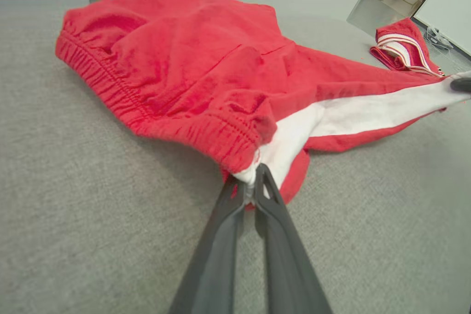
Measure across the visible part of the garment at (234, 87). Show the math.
Real size ≈ 26.8 cm
Edge pixels: (63, 23), (373, 140)
Apparent size = √((373 - 63)² + (140 - 23)²) = 331 px
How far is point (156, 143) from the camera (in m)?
0.145
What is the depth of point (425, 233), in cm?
18.9
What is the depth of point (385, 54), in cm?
40.5
